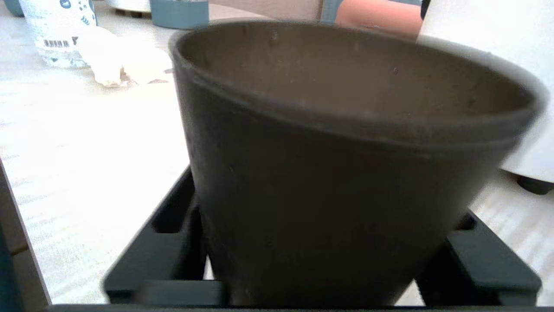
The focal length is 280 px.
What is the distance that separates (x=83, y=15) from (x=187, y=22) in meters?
0.291

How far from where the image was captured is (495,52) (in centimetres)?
22.0

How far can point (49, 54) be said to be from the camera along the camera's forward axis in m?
0.349

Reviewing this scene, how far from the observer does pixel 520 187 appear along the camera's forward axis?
0.827 feet

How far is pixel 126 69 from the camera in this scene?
13.28 inches

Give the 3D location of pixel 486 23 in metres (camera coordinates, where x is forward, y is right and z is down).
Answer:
(0.219, 0.163, -0.106)

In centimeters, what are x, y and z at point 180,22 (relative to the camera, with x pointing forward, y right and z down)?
(61.4, -21.4, -30.0)

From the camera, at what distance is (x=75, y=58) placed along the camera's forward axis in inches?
14.27

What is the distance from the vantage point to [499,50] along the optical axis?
218mm

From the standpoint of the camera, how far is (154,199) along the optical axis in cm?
20.5

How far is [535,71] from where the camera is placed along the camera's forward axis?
0.676 feet

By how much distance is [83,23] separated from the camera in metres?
0.349

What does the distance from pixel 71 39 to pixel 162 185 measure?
27.1 cm

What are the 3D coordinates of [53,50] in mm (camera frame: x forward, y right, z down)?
(347, -280, -134)
